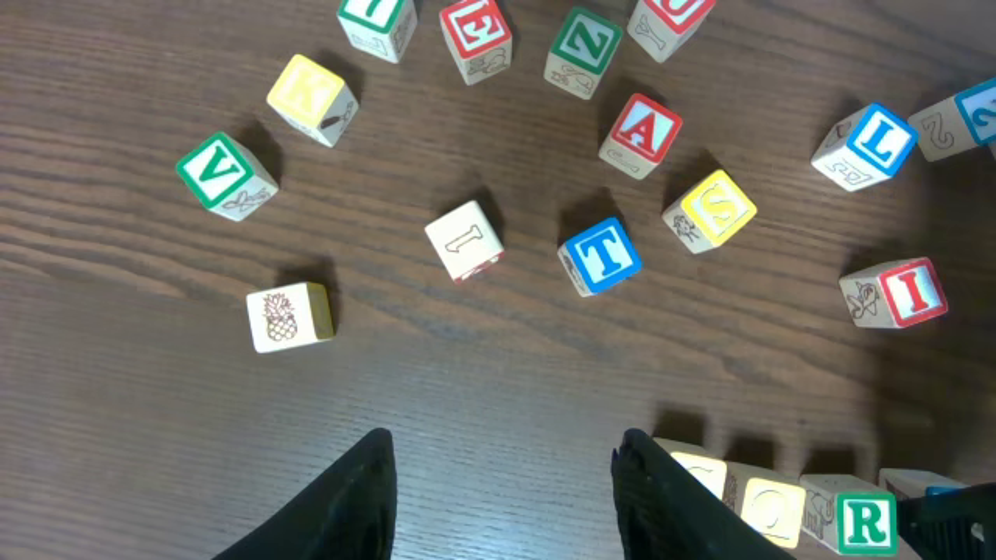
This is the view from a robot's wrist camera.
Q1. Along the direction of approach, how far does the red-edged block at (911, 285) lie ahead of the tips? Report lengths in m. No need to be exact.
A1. ~0.16 meters

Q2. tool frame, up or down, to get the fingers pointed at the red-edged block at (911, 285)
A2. Down

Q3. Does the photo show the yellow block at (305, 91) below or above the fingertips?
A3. Above

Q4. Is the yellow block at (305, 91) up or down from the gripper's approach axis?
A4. Up

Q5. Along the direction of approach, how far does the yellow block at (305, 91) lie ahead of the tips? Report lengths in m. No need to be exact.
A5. ~0.20 meters

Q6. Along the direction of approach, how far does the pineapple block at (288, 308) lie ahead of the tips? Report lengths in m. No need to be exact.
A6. ~0.15 meters

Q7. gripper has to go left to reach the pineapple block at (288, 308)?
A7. Yes

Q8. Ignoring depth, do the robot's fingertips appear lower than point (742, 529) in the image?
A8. No

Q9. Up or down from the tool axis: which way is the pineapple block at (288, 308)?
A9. Down

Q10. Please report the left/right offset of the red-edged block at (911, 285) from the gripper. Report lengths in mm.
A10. Right: 210 millimeters

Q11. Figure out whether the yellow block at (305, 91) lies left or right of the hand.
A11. Left

